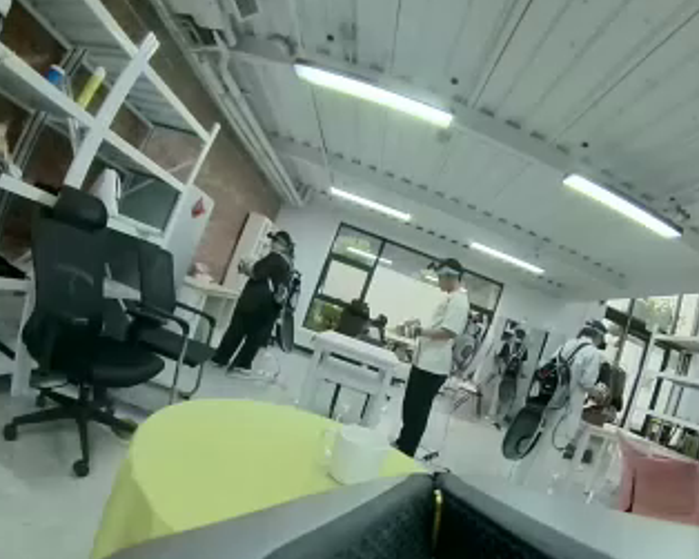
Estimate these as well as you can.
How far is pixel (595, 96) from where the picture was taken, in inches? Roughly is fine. 78 in or so.
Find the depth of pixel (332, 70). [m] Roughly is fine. The depth is 2.52 m.
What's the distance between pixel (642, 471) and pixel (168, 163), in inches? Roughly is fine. Best guess: 183 in.
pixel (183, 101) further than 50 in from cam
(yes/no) yes
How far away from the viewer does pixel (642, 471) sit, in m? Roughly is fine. The camera is 1.13 m from pixel (642, 471).
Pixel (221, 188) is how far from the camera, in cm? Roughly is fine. I'd estimate 478 cm.
